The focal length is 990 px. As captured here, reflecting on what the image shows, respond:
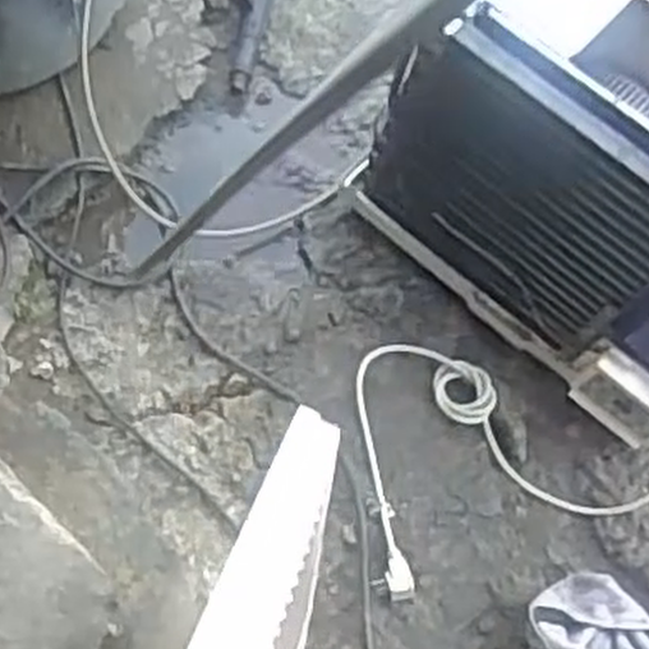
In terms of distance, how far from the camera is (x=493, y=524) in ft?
4.112

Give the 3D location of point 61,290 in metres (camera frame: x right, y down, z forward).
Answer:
(-0.351, -0.046, 1.297)

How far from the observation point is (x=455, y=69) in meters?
1.122

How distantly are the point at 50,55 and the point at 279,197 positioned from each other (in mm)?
373

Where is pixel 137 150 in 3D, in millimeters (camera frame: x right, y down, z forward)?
(-263, -242, 1380)

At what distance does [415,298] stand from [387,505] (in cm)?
29.2

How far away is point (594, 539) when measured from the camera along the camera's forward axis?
128.0cm

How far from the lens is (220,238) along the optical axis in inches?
53.82

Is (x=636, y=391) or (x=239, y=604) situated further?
(x=636, y=391)

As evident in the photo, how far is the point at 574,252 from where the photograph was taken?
120.1 centimetres

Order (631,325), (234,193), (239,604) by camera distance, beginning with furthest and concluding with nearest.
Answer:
(234,193) → (631,325) → (239,604)

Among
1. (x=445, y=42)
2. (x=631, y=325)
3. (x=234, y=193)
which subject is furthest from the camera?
(x=234, y=193)

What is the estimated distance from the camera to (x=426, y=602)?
1196 millimetres

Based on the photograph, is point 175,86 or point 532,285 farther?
point 175,86

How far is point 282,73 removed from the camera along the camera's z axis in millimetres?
1505

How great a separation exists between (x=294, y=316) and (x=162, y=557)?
383 mm

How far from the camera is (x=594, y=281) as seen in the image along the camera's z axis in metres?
1.197

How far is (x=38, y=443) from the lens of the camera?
3.747 feet

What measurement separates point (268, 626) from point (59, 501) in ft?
1.934

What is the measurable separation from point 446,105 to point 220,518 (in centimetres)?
54.3

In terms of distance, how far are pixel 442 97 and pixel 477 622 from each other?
61.0 cm

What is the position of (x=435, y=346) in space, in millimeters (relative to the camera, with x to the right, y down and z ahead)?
(140, 32, 1343)
